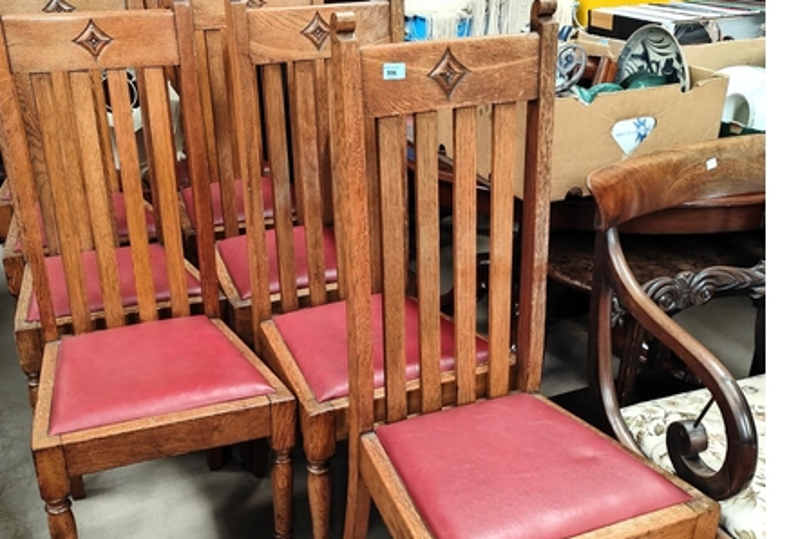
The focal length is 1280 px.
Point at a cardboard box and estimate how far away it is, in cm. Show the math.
Location: (607, 114)
Opposite edges: (447, 154), (723, 96)
Apparent size = √((723 - 447)² + (154 - 96)²) = 282 px
True size ≈ 49.1 cm
Depth = focal length · true size / apparent size = 1280 · 49.1 / 282 = 222.9 cm
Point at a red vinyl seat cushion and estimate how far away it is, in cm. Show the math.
Location: (514, 478)
Opposite edges: (395, 467), (688, 496)
Apparent size = √((688 - 395)² + (496 - 467)²) = 294 px
True size ≈ 40.6 cm
Depth = focal length · true size / apparent size = 1280 · 40.6 / 294 = 176.8 cm
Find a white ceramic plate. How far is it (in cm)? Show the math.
Location: (654, 56)
Opposite edges: (623, 49), (686, 64)
Apparent size = √((686 - 623)² + (64 - 49)²) = 65 px
True size ≈ 12.1 cm
Depth = focal length · true size / apparent size = 1280 · 12.1 / 65 = 238.3 cm
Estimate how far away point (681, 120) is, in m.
2.254
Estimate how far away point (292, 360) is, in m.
2.108
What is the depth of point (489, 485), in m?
1.740
